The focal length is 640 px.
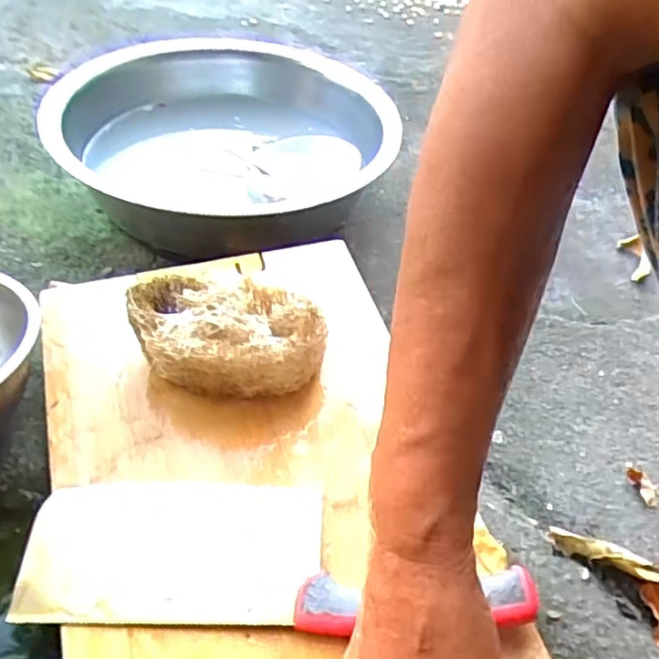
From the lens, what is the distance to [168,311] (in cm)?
44.0

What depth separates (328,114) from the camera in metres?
0.771

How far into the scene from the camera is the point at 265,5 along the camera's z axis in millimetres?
1139

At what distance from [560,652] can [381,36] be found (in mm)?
976

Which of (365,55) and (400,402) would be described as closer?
(400,402)

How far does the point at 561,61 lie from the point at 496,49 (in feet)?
0.075

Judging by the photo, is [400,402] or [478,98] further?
[400,402]

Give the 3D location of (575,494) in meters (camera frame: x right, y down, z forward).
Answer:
(0.190, 0.127, 0.494)

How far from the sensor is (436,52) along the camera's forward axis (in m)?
1.068

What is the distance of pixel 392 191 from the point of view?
77.2cm

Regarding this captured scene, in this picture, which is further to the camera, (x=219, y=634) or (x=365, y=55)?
(x=365, y=55)

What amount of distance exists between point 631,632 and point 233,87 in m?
0.695

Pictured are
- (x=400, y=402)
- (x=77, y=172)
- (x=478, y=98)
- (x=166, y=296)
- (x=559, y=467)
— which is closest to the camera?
(x=478, y=98)

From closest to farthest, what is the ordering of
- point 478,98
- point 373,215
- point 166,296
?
point 478,98, point 166,296, point 373,215

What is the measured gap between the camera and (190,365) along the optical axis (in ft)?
1.401

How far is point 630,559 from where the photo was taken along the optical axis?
1.453 ft

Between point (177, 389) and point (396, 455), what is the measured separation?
0.859 ft

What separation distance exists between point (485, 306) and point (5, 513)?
0.366m

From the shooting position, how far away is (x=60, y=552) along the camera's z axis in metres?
0.384

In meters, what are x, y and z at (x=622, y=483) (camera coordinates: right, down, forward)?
(0.232, 0.122, 0.504)

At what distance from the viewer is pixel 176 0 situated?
1.123 meters

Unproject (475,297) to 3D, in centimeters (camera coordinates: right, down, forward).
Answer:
(5.2, -1.2, 22.6)

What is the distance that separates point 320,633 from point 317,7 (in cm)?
109.4
